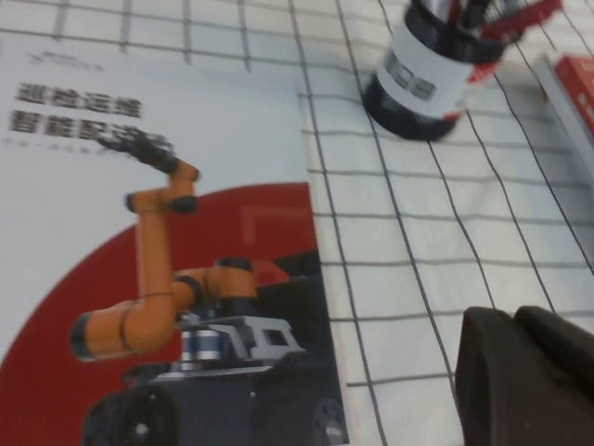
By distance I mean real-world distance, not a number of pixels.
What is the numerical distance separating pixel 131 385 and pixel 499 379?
0.228m

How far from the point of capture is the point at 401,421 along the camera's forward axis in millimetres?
304

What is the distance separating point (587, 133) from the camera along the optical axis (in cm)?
45.8

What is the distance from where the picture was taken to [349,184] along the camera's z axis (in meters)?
0.401

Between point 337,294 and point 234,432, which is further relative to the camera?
point 337,294

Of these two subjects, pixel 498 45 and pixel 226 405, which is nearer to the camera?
pixel 226 405

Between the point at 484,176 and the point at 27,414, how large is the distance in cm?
35.0

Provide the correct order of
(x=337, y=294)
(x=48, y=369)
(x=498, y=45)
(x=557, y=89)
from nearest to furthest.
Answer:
1. (x=48, y=369)
2. (x=337, y=294)
3. (x=498, y=45)
4. (x=557, y=89)

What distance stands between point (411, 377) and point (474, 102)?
28.0 cm

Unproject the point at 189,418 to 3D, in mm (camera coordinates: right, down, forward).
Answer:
(-49, 92, 275)

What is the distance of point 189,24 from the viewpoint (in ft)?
1.541

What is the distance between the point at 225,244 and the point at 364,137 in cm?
15.7

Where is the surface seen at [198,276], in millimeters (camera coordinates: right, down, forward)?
(-53, 26, 322)

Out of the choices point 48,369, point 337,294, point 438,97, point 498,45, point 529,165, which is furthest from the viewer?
point 529,165

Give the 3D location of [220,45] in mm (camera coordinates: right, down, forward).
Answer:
(-58, -151, 461)

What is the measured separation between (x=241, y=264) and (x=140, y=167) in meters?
0.093

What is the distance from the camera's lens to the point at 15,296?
11.30 inches

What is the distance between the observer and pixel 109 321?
0.960 feet

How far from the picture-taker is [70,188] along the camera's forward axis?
33.5 cm

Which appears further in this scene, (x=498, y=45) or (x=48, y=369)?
(x=498, y=45)

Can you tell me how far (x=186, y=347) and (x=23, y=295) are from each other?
0.086 meters

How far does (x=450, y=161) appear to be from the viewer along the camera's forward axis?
17.42 inches

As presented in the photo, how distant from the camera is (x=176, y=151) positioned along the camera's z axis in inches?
14.74
